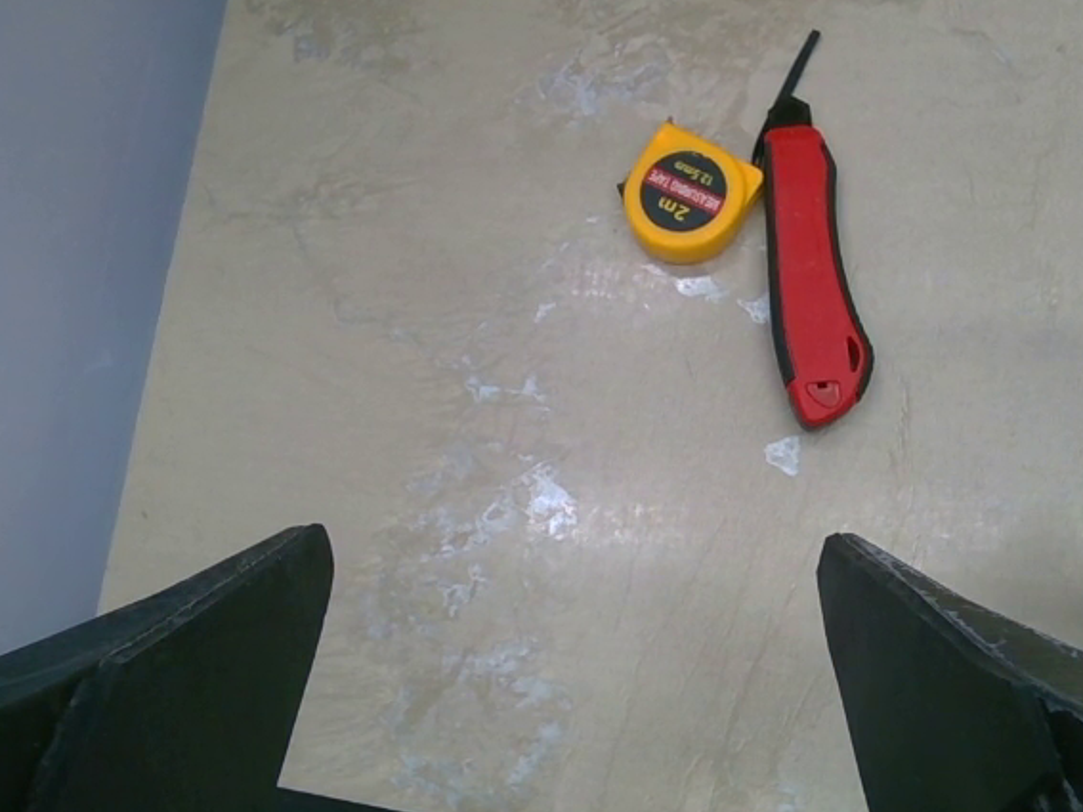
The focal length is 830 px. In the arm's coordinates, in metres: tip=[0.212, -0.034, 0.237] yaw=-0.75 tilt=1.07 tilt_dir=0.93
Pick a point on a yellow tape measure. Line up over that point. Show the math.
Yellow tape measure: at (688, 190)
Going straight down, the gripper lands at: (691, 577)
Offset right in the picture ~ 0.003 m
Offset up in the picture ~ 0.174 m
Picture right, in the arm's axes = (cos(yaw), sin(yaw)) = (cos(-0.75), sin(-0.75)) = (0.732, -0.682)
Picture up, in the arm's axes = (-sin(yaw), cos(yaw)) = (0.682, 0.732)
Move = offset right * picture right + offset up * picture up = 0.003 * (0.732, -0.682) + 0.174 * (0.682, 0.732) = (0.121, 0.125) m
Goal = tip + move = (0.212, -0.034) + (0.121, 0.125) = (0.333, 0.091) m
Distance to move = sqrt(0.121**2 + 0.125**2) = 0.174 m
Lined up before the move (within 0.02 m)? 0.174 >= 0.02, so no
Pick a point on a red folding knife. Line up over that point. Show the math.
Red folding knife: at (806, 272)
Going straight down, the gripper lands at: (691, 577)
Offset right in the picture ~ 0.056 m
Offset up in the picture ~ 0.131 m
Picture right, in the arm's axes = (cos(yaw), sin(yaw)) = (cos(-0.75), sin(-0.75)) = (0.732, -0.682)
Picture up, in the arm's axes = (-sin(yaw), cos(yaw)) = (0.682, 0.732)
Move = offset right * picture right + offset up * picture up = 0.056 * (0.732, -0.682) + 0.131 * (0.682, 0.732) = (0.130, 0.058) m
Goal = tip + move = (0.212, -0.034) + (0.130, 0.058) = (0.342, 0.024) m
Distance to move = sqrt(0.130**2 + 0.058**2) = 0.142 m
Lined up before the move (within 0.02 m)? 0.142 >= 0.02, so no
